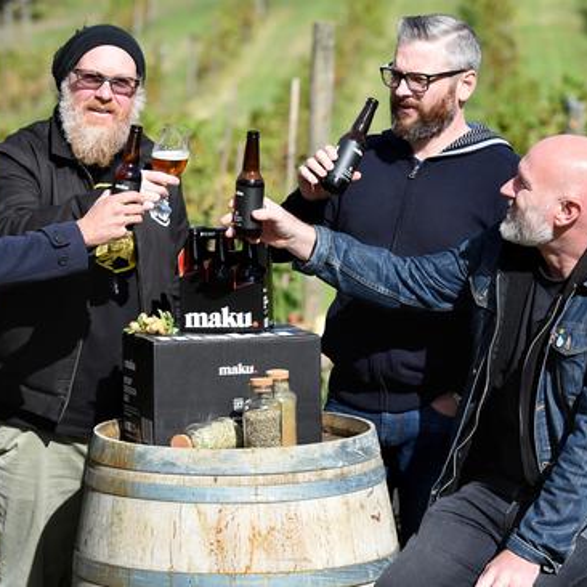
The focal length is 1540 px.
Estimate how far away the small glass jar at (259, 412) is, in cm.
397.7
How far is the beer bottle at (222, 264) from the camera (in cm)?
427.0
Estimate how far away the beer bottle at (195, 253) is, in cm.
425.8
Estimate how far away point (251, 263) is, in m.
4.312
